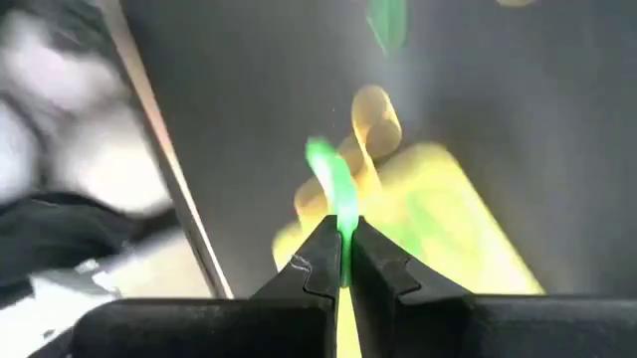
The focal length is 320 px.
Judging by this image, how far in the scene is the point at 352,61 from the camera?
22.7 cm

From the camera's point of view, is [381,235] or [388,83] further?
[388,83]

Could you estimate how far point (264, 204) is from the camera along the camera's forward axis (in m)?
0.28

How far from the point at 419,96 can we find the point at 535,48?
2.74 inches

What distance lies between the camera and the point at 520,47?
190 millimetres

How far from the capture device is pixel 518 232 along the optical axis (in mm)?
213

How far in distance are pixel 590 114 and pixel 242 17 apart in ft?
0.79

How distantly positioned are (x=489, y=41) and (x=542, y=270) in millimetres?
153

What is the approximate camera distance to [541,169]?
0.657ft

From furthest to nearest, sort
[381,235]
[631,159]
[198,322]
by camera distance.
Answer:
[631,159], [381,235], [198,322]

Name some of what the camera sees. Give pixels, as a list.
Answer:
- green band (338, 194)

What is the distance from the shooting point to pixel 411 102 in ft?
0.72

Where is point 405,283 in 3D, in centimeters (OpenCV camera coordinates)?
(1.7, 2.1, 6.2)

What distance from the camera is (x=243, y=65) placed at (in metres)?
0.26

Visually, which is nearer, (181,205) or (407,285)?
(407,285)

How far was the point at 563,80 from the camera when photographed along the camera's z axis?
0.19 m

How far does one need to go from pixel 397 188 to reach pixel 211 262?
19.9 centimetres

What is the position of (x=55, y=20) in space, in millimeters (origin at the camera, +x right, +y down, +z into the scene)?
(-265, -158, 325)
